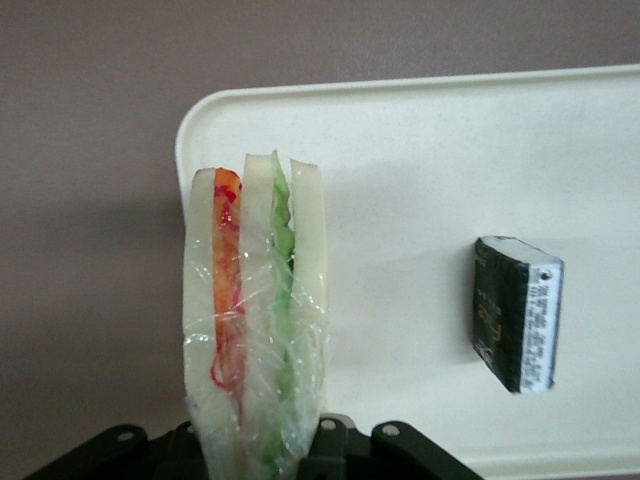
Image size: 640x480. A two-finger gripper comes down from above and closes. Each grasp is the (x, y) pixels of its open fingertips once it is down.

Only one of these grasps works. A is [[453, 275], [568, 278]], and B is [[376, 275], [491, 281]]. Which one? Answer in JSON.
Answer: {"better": "A", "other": "finger_hits_object"}

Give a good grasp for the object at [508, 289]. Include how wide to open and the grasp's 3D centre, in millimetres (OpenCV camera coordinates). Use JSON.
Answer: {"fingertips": [[450, 302], [567, 296]], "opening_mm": 69, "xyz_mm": [109, 32, 225]}

